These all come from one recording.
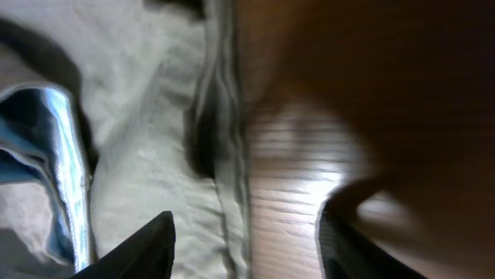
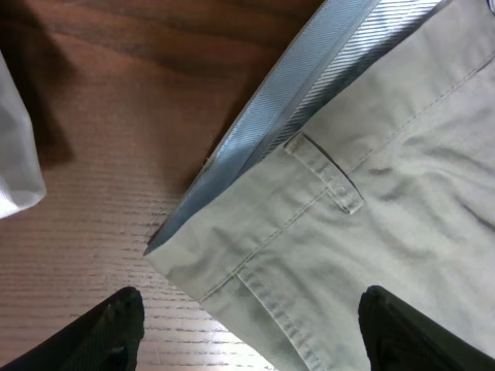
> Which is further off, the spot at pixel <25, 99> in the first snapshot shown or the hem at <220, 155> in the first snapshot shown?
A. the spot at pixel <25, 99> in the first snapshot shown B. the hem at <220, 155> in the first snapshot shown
A
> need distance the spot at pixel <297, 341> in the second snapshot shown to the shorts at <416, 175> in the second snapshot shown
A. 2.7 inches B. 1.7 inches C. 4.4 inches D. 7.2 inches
C
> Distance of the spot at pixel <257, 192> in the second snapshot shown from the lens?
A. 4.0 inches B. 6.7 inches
B
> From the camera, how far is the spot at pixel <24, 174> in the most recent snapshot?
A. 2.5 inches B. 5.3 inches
B
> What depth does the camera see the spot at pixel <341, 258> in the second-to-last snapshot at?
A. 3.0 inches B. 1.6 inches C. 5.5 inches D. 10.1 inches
A
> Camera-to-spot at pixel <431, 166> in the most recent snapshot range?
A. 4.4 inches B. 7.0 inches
B
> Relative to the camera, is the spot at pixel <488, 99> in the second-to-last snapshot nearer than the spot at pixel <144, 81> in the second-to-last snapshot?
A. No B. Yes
B
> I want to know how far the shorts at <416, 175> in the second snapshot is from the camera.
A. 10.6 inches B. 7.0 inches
B
